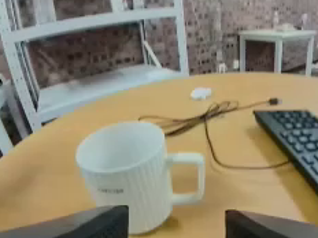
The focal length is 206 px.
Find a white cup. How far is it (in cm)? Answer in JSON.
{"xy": [130, 172], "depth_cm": 15.9}
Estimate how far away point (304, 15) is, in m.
2.017
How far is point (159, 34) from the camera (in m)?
1.769
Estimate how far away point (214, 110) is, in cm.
45.7
